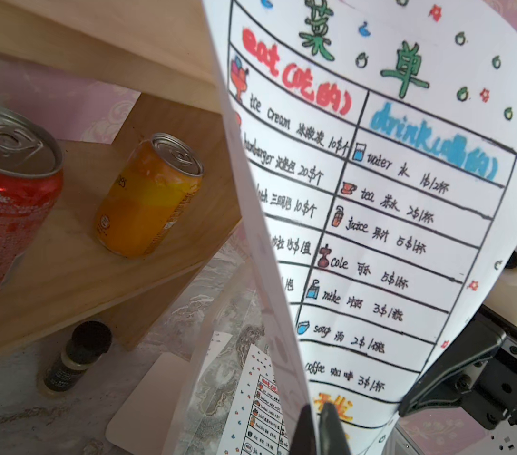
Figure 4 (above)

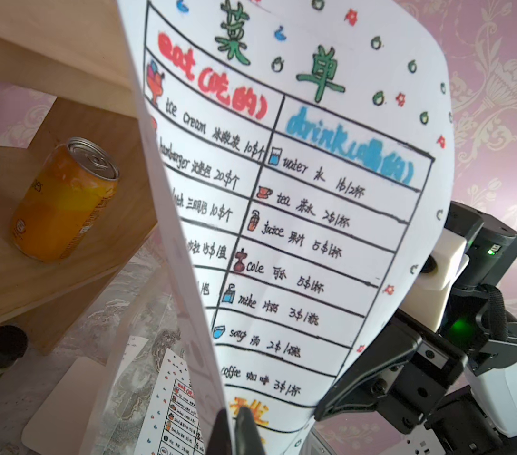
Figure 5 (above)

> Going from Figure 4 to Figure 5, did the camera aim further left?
no
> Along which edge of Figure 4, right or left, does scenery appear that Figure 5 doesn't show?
left
